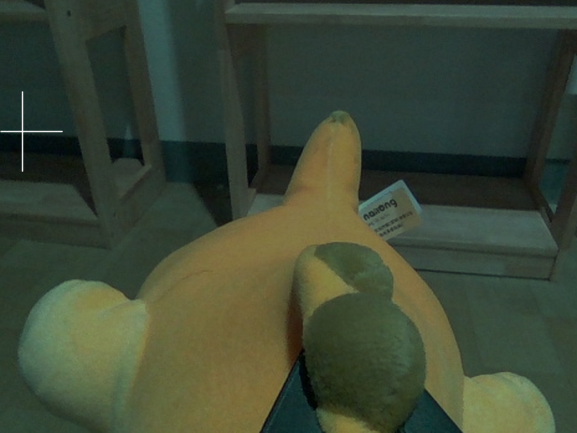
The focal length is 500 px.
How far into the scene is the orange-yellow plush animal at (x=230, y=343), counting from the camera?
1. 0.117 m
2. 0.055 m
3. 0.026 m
1
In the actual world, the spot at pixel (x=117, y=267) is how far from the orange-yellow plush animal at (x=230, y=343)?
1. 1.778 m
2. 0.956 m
2
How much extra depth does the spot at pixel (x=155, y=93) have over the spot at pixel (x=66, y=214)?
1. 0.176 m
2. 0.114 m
1
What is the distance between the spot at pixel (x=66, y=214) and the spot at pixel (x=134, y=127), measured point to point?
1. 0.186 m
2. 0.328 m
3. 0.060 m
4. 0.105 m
2
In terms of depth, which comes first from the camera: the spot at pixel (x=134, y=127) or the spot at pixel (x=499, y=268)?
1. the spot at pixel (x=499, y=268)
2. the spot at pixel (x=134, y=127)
1
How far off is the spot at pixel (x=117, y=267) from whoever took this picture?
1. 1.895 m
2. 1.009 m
2
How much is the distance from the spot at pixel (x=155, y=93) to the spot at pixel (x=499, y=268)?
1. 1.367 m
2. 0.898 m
2
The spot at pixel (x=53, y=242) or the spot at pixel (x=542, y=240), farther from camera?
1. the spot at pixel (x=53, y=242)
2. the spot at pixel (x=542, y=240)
1
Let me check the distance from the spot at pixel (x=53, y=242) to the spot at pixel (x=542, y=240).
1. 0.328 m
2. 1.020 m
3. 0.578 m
2
